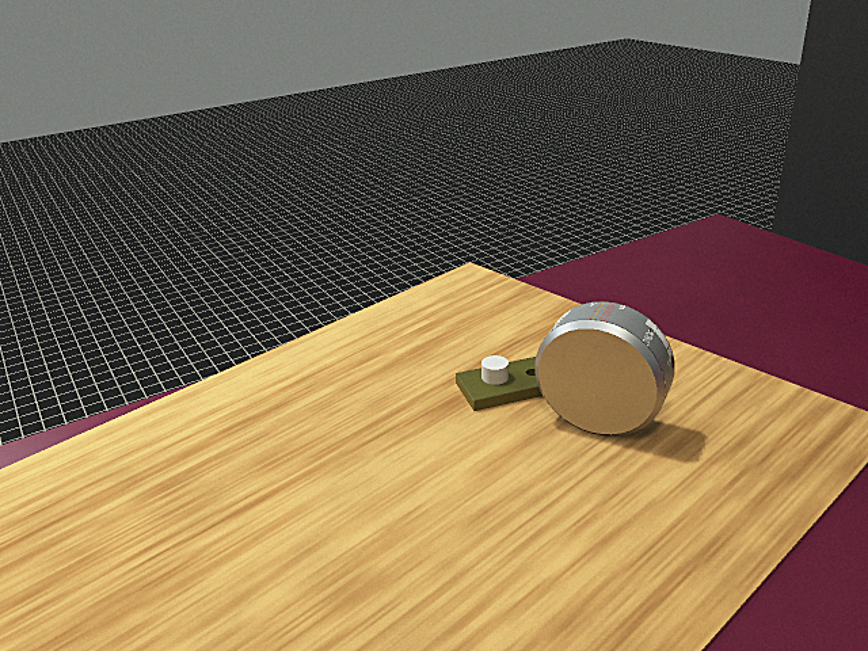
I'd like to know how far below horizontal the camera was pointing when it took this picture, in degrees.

29

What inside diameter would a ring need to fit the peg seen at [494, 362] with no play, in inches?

0.8

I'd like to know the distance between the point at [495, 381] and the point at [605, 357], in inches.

3.9

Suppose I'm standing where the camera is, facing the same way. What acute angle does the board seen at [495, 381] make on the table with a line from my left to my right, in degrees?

18

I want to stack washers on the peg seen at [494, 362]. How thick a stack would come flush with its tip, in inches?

0.5

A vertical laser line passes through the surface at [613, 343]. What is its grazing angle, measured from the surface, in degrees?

0

